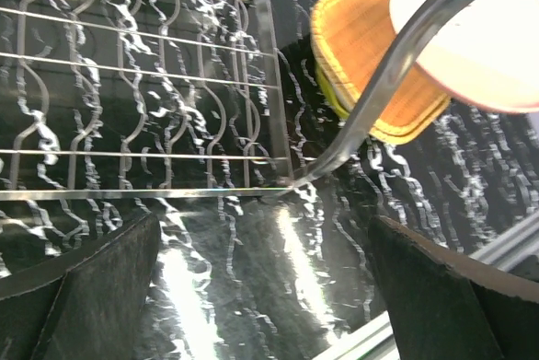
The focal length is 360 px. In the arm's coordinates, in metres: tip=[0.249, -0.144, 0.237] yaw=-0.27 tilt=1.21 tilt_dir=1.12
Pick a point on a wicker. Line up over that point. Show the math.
Wicker: at (354, 33)
Spot straight below the gripper: (163, 258)
Offset right in the image ≈ 0.201 m
Offset up in the image ≈ 0.290 m
Image right, in the arm's axes = (cos(yaw), sin(yaw)) = (cos(-0.27), sin(-0.27)) = (0.964, -0.267)
Image up, in the arm's axes = (-sin(yaw), cos(yaw)) = (0.267, 0.964)
Move = offset right × image right + offset up × image up = 0.201 × (0.964, -0.267) + 0.290 × (0.267, 0.964) = (0.271, 0.226) m
New position = tip + move = (0.249, -0.144) + (0.271, 0.226) = (0.520, 0.082) m
Distance to move = √(0.271² + 0.226²) = 0.353 m
Lined up to begin with (within 0.02 m)? 0.353 ≥ 0.02, so no
